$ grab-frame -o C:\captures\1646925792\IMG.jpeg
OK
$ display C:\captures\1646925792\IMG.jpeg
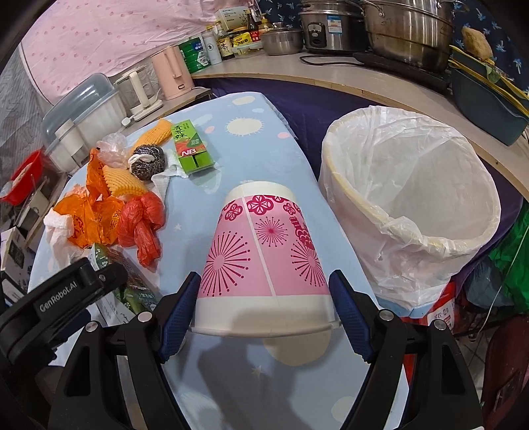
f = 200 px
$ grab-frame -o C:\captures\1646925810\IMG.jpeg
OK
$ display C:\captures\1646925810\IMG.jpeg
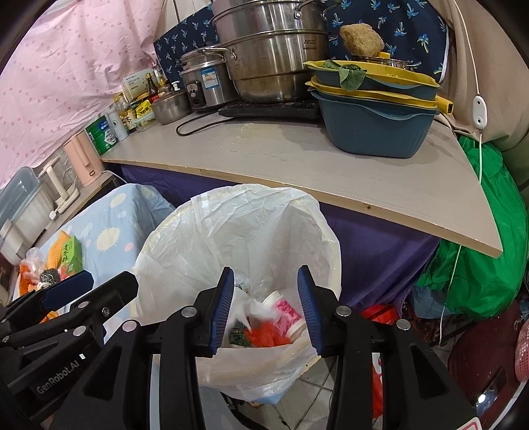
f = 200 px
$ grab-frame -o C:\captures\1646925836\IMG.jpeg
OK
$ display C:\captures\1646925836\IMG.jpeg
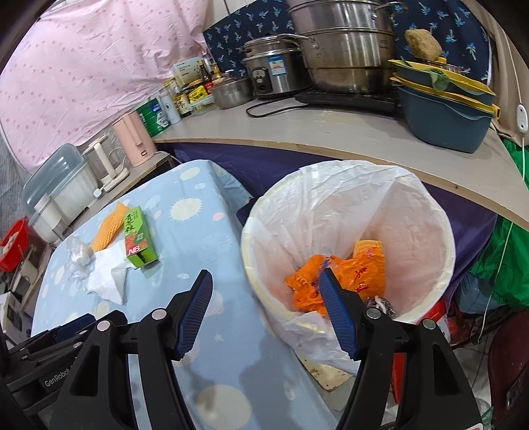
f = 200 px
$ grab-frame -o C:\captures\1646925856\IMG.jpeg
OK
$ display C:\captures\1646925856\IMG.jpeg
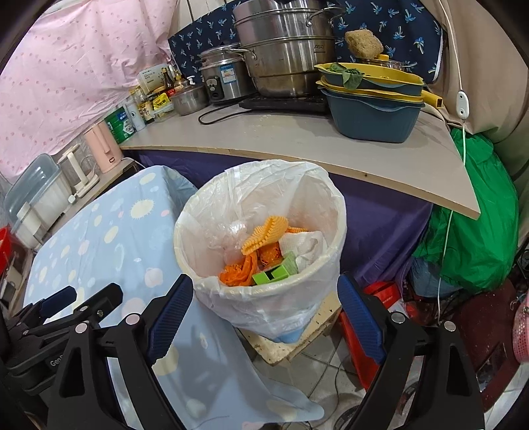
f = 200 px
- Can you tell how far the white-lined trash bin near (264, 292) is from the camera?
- I'd estimate 0.20 m.
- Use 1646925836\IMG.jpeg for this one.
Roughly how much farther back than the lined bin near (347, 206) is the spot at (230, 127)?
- It's 0.22 m farther away.
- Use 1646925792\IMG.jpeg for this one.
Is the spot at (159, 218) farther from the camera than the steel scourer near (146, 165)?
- nope
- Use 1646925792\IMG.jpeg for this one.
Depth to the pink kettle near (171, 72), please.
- Roughly 0.61 m.
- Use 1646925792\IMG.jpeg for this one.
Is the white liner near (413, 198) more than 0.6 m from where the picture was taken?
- nope
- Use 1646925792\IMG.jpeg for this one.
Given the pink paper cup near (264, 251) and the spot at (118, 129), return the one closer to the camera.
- The pink paper cup near (264, 251), by the look of it.
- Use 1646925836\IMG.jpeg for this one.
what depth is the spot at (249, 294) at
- Roughly 0.22 m.
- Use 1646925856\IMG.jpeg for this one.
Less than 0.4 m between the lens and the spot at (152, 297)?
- yep
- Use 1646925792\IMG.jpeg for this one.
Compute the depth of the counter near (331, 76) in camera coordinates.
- It's 0.36 m away.
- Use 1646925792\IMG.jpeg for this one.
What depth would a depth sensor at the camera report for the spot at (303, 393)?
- About 0.11 m from the camera.
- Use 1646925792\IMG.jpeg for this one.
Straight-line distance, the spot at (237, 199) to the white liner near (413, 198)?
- ~0.34 m
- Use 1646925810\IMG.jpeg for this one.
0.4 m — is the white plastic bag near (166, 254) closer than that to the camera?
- yep
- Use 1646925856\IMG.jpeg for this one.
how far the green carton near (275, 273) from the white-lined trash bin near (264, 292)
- It's about 0.04 m.
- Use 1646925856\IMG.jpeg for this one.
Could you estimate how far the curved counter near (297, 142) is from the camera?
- About 0.38 m from the camera.
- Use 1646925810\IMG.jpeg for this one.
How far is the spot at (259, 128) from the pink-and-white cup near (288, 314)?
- That's roughly 0.39 m.
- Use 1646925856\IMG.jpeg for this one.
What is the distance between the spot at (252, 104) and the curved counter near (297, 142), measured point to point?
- That's roughly 0.26 m.
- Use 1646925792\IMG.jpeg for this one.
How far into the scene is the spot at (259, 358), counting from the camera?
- 0.13 m.
